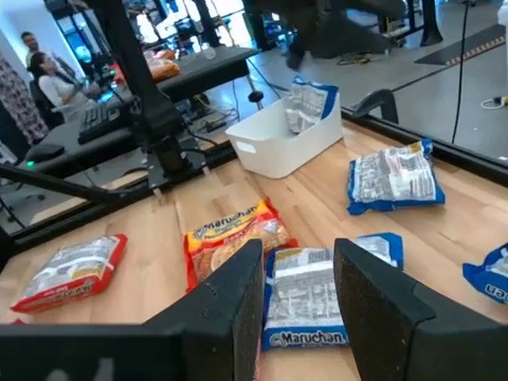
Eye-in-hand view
Operator: Is the target, the blue packet at (304,291), left or right of where the fingers are?
Robot: Right
Operator: If the hand keeps moving straight where it points, how far until the fingertips are level with the blue packet at (304,291)?
Robot: 174 millimeters
Operator: The blue packet at (304,291): does the gripper go up or down in its camera picture to point straight at it?
Robot: Down
